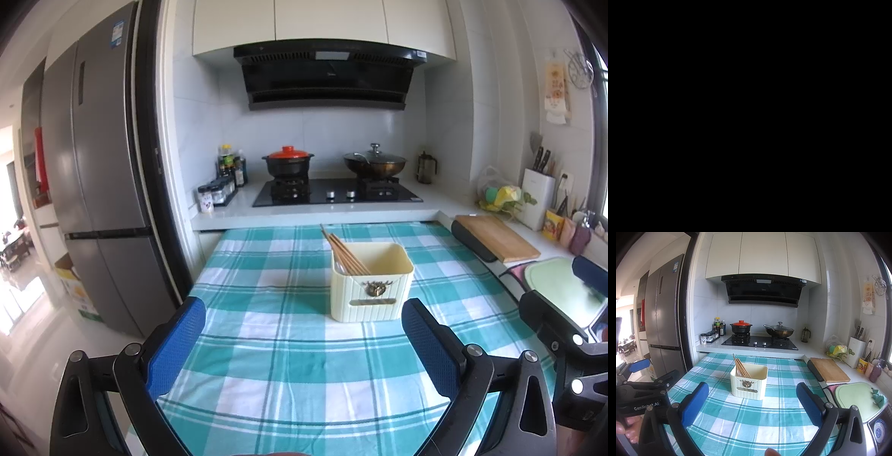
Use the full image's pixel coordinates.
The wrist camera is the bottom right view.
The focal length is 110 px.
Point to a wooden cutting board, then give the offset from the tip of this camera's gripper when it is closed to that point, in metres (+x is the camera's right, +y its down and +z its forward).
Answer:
(828, 370), offset (0.518, 0.092, 0.441)

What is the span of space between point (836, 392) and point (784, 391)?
286 millimetres

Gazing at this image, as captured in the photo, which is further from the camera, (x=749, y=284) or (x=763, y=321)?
(x=763, y=321)

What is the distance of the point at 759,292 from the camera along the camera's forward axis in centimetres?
111.6

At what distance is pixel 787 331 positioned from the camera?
1.018m

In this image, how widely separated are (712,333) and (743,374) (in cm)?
78.0

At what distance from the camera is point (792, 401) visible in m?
0.456

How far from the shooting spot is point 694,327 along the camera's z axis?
901mm

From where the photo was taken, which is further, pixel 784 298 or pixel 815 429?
pixel 784 298

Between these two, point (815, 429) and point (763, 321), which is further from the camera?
point (763, 321)

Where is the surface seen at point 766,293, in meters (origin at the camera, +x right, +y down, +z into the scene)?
(0.167, -0.682, 1.117)

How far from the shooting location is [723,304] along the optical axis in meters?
1.348

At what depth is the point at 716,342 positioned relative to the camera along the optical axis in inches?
44.12

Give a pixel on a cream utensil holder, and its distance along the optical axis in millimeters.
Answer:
[749,383], 438 millimeters

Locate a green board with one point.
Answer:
[857, 397]

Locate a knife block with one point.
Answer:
(856, 350)

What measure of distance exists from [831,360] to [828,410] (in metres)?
0.887

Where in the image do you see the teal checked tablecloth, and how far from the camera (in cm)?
(754, 417), 37.2 cm

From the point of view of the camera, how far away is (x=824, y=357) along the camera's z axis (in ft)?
2.659

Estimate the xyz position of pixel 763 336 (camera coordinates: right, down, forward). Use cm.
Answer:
(15.1, -18.5, 137.8)

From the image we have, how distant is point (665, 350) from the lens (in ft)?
3.208

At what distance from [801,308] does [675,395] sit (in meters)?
1.597
